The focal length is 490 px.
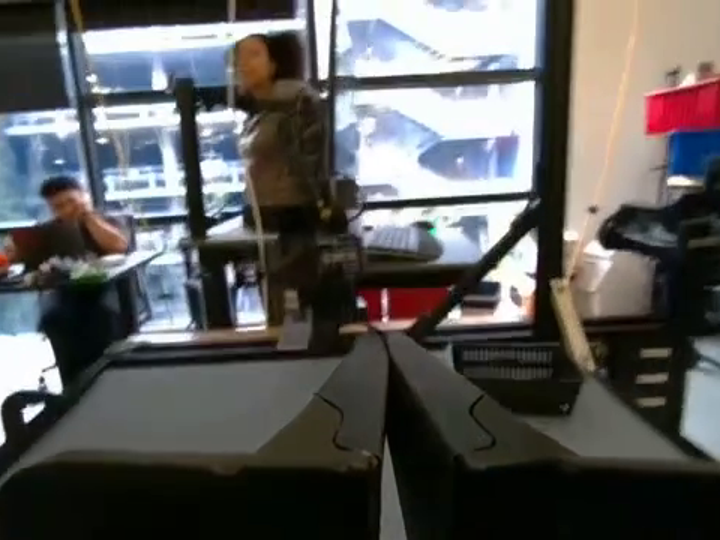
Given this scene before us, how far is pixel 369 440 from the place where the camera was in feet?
0.20

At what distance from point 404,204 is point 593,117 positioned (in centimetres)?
132.2

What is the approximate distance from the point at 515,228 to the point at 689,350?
1.182ft

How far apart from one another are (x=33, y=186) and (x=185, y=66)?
1266mm

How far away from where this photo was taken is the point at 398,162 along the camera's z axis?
3.49m

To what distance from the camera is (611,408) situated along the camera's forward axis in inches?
23.86

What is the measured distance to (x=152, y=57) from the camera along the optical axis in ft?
9.85

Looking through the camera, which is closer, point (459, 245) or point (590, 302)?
point (459, 245)

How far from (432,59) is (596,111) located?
110.8cm

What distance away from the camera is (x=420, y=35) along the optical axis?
3.25 m

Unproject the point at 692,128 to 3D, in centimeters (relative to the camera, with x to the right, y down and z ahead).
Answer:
(153.6, -65.8, 236.5)

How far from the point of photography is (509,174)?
3.63 metres

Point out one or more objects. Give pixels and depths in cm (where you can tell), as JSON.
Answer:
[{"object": "seated person", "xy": [65, 225], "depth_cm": 219.0}, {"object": "standing person", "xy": [276, 135]}]

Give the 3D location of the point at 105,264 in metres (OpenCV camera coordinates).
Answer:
(-1.165, -0.024, 2.133)

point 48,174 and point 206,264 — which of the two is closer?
point 206,264

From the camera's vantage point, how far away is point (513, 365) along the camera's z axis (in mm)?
676

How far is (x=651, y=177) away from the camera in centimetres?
322.3

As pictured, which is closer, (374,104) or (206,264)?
(206,264)
